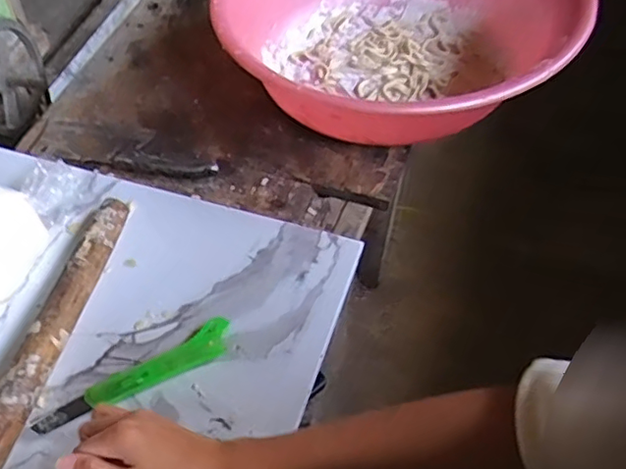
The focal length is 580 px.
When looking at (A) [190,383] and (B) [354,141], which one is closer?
(A) [190,383]

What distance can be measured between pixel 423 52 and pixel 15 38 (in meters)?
0.727

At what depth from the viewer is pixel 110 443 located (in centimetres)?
36.6

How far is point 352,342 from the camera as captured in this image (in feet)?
5.040

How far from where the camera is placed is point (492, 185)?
6.013ft

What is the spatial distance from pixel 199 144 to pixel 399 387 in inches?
35.80

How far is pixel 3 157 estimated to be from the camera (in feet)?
2.238

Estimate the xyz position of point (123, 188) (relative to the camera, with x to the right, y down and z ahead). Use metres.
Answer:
(-0.217, -0.053, 0.647)

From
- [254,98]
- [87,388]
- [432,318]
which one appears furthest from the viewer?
[432,318]

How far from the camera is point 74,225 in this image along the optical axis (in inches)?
24.03

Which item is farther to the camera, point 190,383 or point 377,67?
point 377,67

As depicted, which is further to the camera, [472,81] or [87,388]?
[472,81]

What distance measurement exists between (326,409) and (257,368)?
2.920 feet

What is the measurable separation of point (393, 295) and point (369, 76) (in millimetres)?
867

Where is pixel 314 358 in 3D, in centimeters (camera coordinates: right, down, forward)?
(0.1, 11.3, 52.7)

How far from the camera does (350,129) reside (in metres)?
0.660

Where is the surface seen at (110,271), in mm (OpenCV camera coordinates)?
(-210, 38, 581)

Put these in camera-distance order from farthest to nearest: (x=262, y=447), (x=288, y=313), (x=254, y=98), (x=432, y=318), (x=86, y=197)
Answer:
(x=432, y=318) > (x=254, y=98) > (x=86, y=197) > (x=288, y=313) > (x=262, y=447)

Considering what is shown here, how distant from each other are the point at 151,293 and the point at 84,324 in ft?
0.242

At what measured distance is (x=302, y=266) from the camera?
593 mm

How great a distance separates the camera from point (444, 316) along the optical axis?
1.541 metres

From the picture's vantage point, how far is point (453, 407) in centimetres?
38.4

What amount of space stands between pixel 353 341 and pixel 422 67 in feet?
2.928
